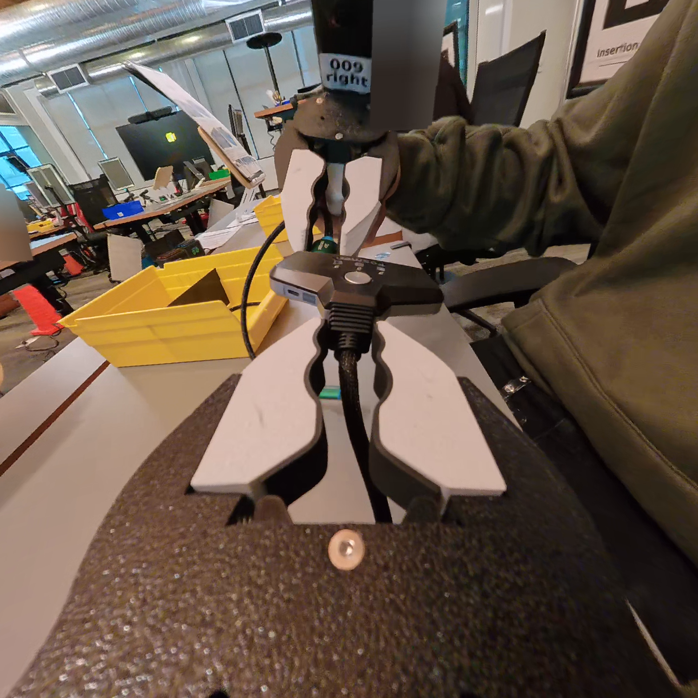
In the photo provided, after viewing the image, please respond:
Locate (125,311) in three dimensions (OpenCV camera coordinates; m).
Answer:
(-0.406, -0.069, 0.533)

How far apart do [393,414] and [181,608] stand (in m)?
0.06

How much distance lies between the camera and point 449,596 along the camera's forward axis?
4.4 centimetres

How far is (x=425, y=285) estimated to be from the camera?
0.541 ft

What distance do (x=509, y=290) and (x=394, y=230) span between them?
371 mm

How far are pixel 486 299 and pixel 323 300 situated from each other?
40.0cm

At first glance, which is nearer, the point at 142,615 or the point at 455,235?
the point at 142,615

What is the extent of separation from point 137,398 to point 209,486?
450 mm

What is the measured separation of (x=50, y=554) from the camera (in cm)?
25.8

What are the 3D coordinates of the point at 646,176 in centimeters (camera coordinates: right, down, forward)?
(24.3, -14.0, 23.8)

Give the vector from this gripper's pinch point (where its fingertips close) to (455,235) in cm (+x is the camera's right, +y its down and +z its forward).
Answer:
(12.7, -12.5, 20.6)

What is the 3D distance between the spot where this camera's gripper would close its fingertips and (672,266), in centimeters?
25.6

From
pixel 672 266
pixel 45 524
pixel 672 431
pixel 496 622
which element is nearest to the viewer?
pixel 496 622

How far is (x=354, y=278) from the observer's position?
0.517 feet

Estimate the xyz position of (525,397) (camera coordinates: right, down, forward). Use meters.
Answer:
(0.187, 0.051, 0.311)

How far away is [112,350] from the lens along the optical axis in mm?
469

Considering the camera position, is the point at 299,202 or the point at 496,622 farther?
the point at 299,202

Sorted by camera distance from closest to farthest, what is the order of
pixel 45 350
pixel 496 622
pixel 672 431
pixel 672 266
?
pixel 496 622, pixel 672 431, pixel 672 266, pixel 45 350

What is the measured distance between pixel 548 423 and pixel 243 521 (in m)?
0.31

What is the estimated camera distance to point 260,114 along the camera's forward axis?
7.817 feet

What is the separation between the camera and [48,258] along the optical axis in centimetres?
169.7

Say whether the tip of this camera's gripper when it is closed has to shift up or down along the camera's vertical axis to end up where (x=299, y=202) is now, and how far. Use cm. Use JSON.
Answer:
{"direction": "up", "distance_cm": 9.3}

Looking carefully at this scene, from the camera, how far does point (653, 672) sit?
0.133 ft

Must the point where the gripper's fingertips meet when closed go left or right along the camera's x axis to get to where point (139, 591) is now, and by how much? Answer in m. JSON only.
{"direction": "left", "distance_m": 0.031}

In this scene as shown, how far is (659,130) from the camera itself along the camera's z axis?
22.1cm

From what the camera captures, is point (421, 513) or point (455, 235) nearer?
point (421, 513)

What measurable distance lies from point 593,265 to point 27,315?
4.93m
